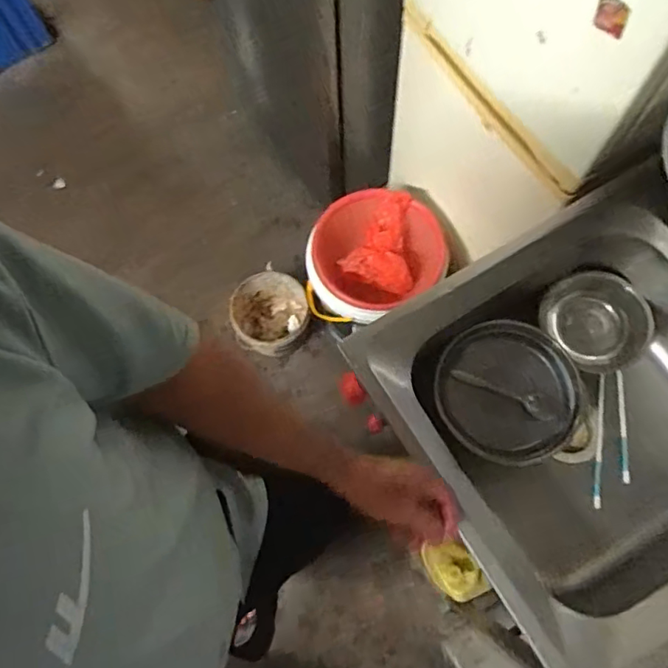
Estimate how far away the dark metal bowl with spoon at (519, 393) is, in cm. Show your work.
Edge pixels: (433, 394), (585, 394)
Real size across the line of sight: about 22.7 cm
Size in pixels = 585 - 433 = 152 px
Focal length: about 540 px
Distance = focal length * real size / size in pixels = 540 * 22.7 / 152 = 80.6 cm
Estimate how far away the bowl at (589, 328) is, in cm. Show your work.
Edge pixels: (560, 280), (636, 358)
Real size across the line of sight: about 17.5 cm
Size in pixels = sqrt((636 - 560)^2 + (358 - 280)^2) = 109 px
Distance = focal length * real size / size in pixels = 540 * 17.5 / 109 = 86.7 cm
